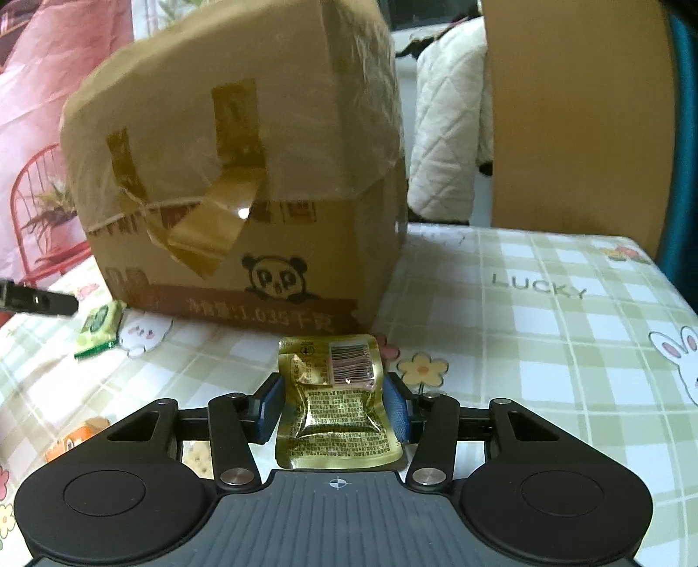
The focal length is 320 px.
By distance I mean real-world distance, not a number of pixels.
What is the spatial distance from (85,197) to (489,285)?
1.281ft

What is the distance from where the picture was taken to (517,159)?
0.455 m

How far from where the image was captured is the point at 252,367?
0.222 m

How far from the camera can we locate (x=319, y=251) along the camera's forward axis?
19.2cm

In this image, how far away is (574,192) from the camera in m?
0.403

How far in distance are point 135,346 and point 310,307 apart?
0.587ft

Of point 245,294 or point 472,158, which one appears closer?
point 245,294

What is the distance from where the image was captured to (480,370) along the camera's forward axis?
0.192 m

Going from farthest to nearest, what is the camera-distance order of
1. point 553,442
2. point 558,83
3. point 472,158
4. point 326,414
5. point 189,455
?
point 472,158 > point 558,83 > point 189,455 > point 326,414 > point 553,442

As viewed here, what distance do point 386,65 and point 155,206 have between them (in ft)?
0.710

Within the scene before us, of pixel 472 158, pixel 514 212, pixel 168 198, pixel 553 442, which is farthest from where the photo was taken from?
pixel 472 158

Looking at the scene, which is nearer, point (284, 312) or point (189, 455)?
point (189, 455)

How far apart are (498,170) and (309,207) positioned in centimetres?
47.3

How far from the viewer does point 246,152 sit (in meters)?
0.165

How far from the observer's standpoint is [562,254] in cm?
30.6

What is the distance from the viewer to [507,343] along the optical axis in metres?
0.206

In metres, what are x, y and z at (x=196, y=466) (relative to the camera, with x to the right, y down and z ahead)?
(-0.079, 0.089, 0.152)

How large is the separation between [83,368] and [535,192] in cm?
67.1

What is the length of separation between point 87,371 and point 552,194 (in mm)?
673

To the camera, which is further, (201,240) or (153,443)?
(201,240)

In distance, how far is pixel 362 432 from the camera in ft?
0.383

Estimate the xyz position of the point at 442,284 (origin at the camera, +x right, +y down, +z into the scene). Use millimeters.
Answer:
(92, -19, 281)

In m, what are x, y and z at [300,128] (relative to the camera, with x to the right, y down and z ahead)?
(-0.020, -0.093, 0.150)
